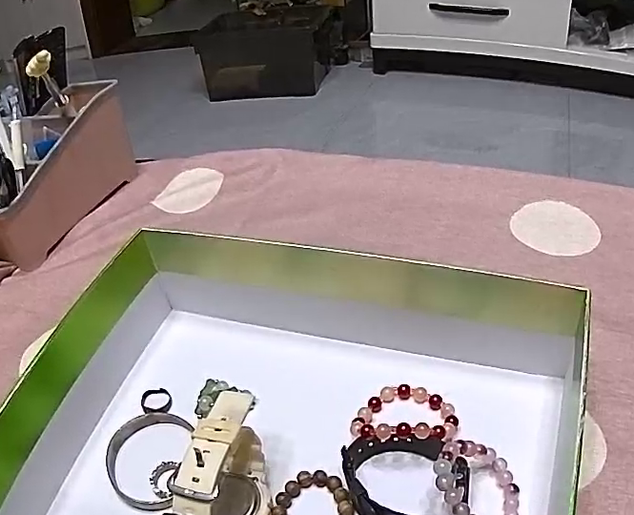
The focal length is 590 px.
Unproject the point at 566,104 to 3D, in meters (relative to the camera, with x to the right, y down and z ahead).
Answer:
(0.717, -0.479, 1.602)

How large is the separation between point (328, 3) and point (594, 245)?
5.524ft

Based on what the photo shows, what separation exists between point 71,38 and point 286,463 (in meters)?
2.775

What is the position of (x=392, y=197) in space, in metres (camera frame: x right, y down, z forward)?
(0.061, -0.050, 0.486)

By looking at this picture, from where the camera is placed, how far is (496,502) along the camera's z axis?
265 millimetres

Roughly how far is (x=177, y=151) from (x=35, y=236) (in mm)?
1184

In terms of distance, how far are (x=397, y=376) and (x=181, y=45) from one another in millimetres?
2450

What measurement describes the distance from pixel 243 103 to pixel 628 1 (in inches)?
48.26

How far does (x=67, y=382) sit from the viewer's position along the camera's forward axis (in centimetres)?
31.6

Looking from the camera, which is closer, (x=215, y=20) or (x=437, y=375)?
(x=437, y=375)

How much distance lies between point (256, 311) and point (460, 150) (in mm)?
1176

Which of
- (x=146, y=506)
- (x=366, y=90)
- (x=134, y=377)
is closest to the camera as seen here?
(x=146, y=506)

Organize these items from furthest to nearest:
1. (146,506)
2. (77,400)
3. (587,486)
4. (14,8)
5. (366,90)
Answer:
(14,8) > (366,90) > (77,400) > (146,506) > (587,486)

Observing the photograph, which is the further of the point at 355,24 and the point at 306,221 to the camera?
the point at 355,24

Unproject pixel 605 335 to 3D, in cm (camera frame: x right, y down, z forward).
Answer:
(18.4, 4.7, 34.1)

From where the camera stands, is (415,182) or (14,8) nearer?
(415,182)

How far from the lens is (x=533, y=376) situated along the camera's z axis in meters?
0.321

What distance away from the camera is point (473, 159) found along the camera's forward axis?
1.402 meters

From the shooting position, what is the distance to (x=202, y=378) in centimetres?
35.9

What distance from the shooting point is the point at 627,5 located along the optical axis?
1.506m

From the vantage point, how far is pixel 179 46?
2.463 metres

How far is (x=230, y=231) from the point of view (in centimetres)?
48.1

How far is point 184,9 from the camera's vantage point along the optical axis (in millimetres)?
3008
